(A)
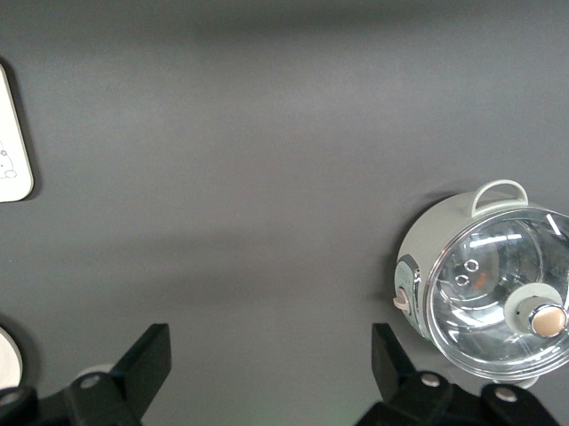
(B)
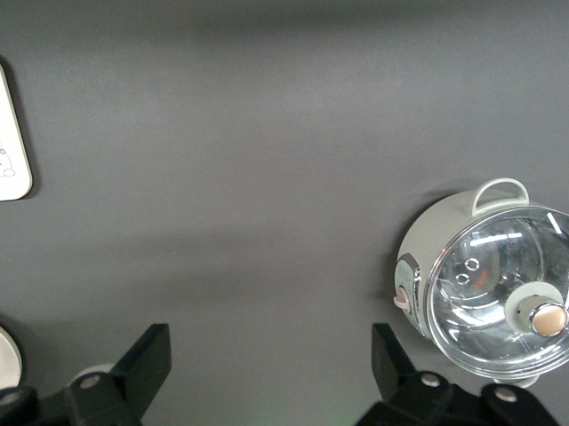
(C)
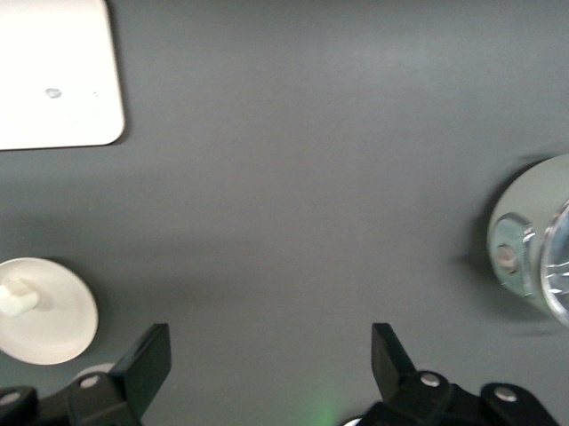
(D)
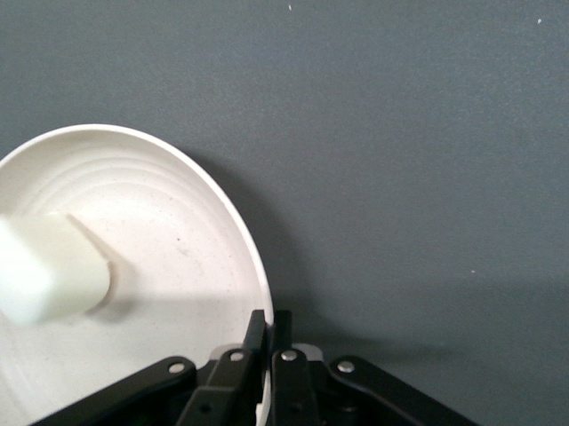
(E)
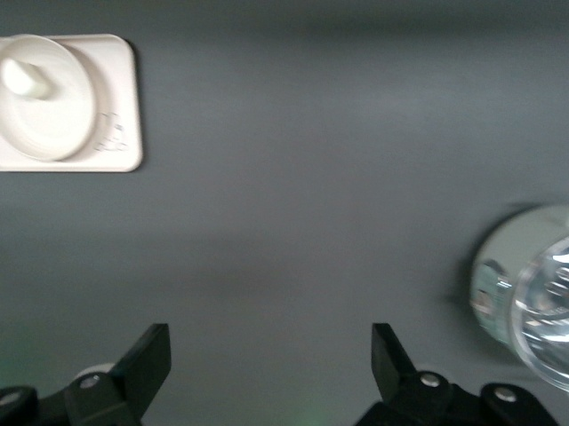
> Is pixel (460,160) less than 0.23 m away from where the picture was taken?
Nope.
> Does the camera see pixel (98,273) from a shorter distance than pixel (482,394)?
Nope.
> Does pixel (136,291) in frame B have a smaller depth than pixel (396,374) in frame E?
Nope.
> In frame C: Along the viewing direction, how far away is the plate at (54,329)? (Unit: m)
~0.606 m.
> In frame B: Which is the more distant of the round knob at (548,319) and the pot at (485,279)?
The pot.
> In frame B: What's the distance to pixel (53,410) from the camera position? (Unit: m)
~0.102 m.
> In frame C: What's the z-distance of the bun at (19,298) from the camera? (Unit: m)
~0.558 m.
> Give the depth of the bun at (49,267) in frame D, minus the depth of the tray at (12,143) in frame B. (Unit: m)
-0.358 m.
